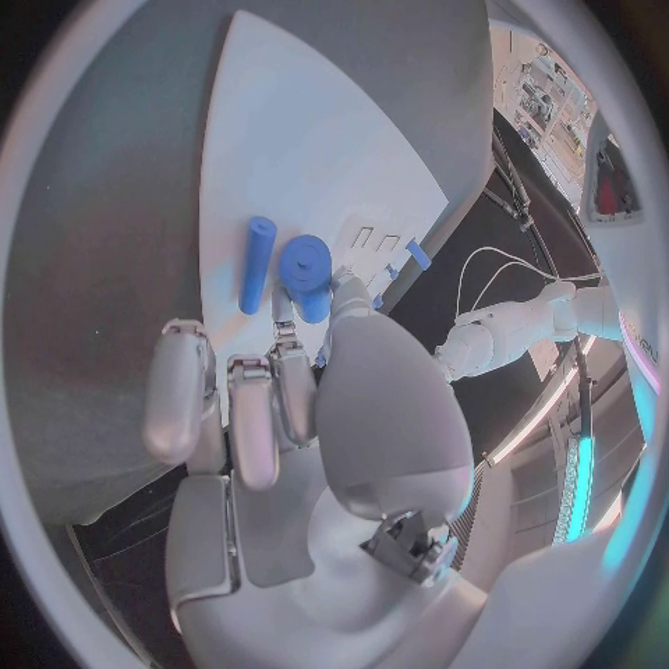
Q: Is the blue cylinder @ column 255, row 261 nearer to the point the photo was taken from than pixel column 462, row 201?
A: yes
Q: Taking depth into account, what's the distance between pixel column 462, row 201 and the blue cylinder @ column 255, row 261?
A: roughly 50.1 cm
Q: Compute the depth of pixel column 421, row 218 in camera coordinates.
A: roughly 23.6 cm
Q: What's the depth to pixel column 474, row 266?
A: roughly 57.4 cm
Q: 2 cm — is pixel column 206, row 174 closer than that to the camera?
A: no
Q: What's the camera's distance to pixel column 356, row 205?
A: roughly 13.0 cm
